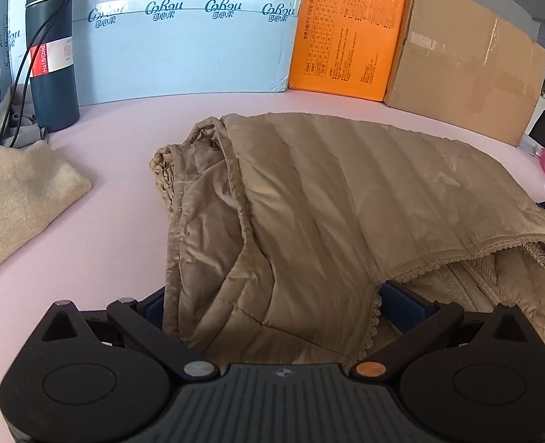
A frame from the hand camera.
Distance, the spot at pixel (x=409, y=55) to the spot at pixel (x=468, y=42), in cm? Round it. Just the number. Answer: 14
Need to know the nearer one: the spot at pixel (x=468, y=42) or the spot at pixel (x=96, y=171). Answer: spot at pixel (x=96, y=171)
Depth check: which is nearer the camera, the spot at pixel (x=190, y=82) or the spot at pixel (x=111, y=148)? Answer: spot at pixel (x=111, y=148)
How far would I have to move to get from the spot at pixel (x=137, y=32) to the spot at pixel (x=111, y=148) in a straight line, in cm? Round it. Just the number. Answer: 20
How far does the camera sit from the spot at pixel (x=137, y=32), in cm? Round it. Just the number. Answer: 32
